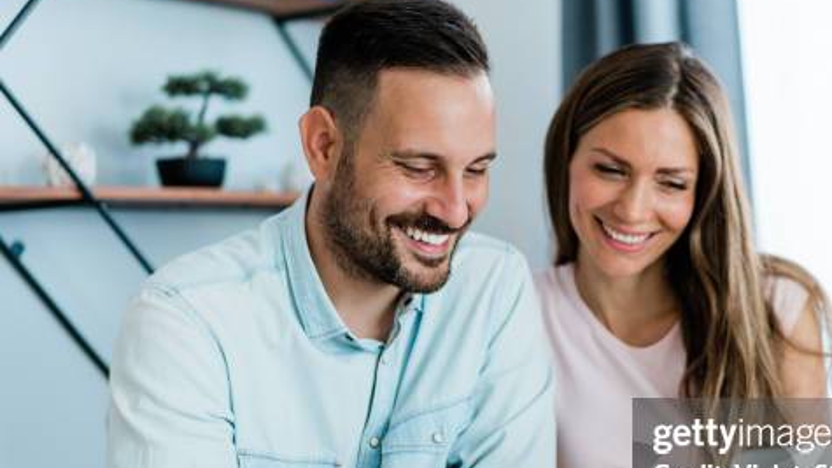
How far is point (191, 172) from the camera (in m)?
2.80
